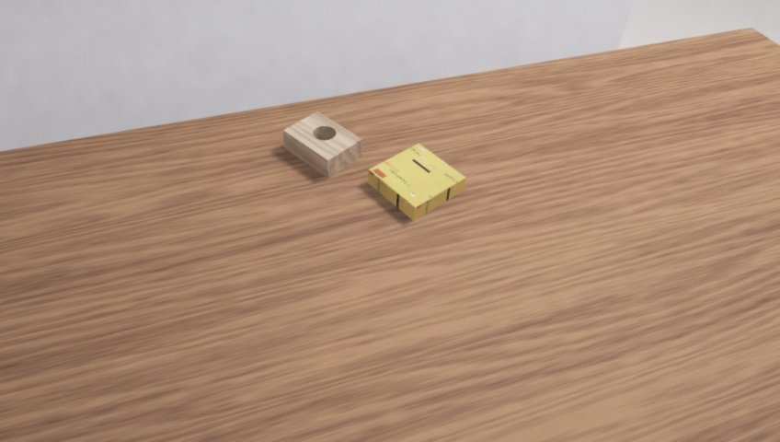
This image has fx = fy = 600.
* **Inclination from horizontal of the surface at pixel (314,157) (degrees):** 89°
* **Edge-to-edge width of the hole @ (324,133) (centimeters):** 2.9 cm
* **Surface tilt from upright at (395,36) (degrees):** 0°
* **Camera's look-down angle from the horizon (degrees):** 46°
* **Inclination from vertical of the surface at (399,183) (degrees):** 90°
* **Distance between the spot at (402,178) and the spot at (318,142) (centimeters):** 11.3 cm
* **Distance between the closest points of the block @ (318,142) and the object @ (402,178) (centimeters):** 3.9 cm
